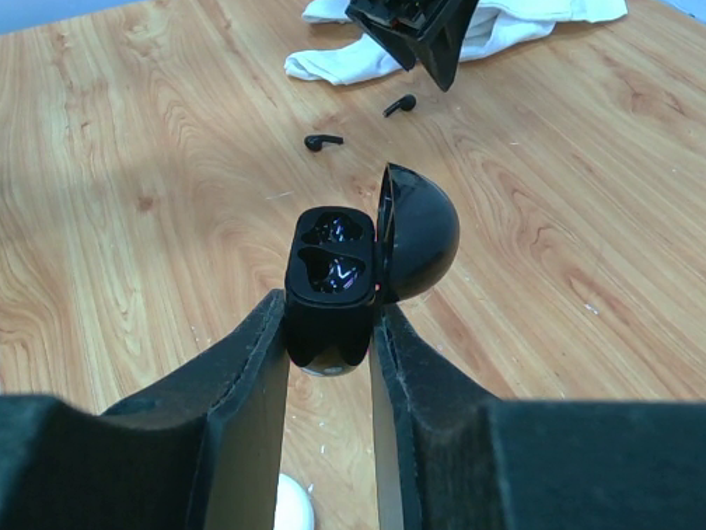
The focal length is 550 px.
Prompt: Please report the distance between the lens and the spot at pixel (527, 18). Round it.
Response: 52 cm

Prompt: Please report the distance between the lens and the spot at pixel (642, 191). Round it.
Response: 41 cm

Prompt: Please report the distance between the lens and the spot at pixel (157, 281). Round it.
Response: 38 cm

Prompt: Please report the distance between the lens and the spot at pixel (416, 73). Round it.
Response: 52 cm

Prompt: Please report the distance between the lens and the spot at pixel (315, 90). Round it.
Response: 51 cm

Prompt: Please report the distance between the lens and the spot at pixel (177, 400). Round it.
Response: 8 cm

